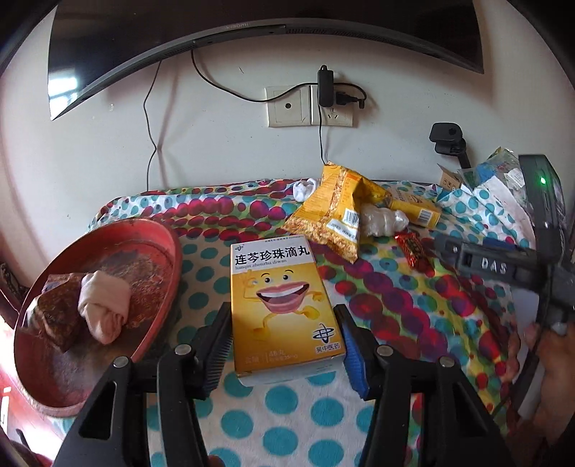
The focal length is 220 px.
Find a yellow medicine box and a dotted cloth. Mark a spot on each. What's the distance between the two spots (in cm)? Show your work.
Yellow medicine box: at (284, 325), depth ≈ 9.9 cm
Dotted cloth: at (314, 420), depth ≈ 12.5 cm
Offset in the image plane ≈ 9.3 cm
Depth offset = 12.5 - 9.9 = 2.6 cm
Distance = √(offset in the image plane² + depth offset²) = √(9.3² + 2.6²) = 9.7 cm
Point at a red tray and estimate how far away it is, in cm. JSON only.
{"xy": [138, 250], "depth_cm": 29.5}
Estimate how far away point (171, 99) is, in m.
0.343
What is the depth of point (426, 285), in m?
0.214
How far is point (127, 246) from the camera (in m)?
0.307
